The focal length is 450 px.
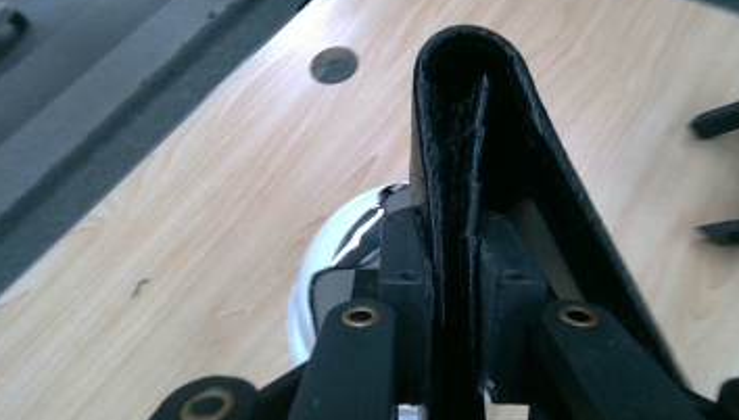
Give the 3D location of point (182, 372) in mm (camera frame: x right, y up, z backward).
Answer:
(-140, -123, -346)

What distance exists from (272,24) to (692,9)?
1167mm

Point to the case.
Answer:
[477,126]

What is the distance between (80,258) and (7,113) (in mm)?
1272

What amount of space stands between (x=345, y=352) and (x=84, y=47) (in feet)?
5.551

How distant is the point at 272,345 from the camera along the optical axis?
343mm

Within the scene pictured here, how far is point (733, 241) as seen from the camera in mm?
298

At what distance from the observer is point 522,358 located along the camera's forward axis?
77 mm

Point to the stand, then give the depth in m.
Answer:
[332,255], 0.240 m

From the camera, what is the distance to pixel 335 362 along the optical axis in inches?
2.47

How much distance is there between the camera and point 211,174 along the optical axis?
422 millimetres

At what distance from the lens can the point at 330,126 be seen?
0.423m

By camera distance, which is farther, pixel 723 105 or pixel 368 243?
pixel 723 105

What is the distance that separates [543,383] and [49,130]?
5.107 feet

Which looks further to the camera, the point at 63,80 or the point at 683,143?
the point at 63,80

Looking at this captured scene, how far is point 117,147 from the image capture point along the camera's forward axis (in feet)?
4.081

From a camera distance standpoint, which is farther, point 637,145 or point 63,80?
point 63,80

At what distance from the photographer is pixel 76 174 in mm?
1226

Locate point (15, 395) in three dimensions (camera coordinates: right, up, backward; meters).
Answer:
(-0.272, -0.144, -0.362)
